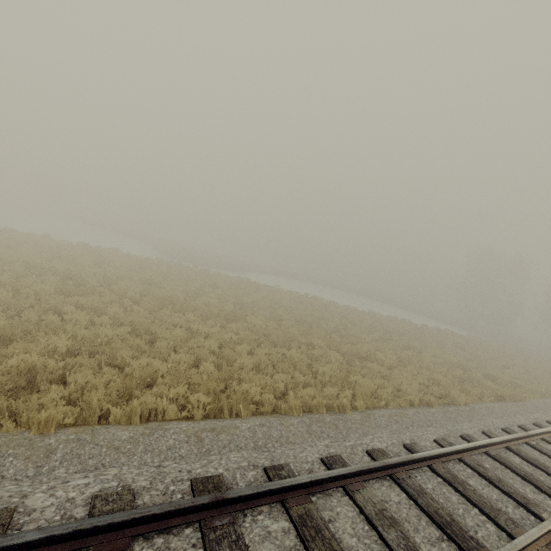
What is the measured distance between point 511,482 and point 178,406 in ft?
22.6

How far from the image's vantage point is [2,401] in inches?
179

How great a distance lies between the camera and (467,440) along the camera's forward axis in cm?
652

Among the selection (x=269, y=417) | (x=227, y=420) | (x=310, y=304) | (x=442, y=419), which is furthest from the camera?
(x=310, y=304)

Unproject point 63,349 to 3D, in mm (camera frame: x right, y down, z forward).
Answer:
(-4814, 1670, 6250)

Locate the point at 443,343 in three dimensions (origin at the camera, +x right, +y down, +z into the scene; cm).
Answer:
(1253, 510, 2052)

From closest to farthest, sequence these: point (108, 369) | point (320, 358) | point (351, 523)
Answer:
point (351, 523)
point (108, 369)
point (320, 358)

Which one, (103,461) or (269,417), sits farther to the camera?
(269,417)

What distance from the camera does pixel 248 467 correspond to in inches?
159

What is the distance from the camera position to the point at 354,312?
85.6 feet

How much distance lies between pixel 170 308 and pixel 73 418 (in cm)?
761

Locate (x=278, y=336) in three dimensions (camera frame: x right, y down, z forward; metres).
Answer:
(0.14, 2.79, 12.66)

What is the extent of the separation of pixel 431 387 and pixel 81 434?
11544 mm

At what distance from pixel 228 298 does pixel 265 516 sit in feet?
43.6

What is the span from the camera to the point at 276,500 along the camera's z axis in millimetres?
3549

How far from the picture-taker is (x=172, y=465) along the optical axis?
3.83m

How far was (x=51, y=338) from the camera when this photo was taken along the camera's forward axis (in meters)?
6.57

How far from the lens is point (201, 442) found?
4.50 metres

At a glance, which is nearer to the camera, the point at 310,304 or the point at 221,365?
the point at 221,365

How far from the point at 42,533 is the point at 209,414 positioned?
341cm

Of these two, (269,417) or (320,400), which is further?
(320,400)

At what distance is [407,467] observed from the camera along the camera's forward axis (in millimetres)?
4871

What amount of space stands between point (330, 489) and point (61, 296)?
34.7 ft
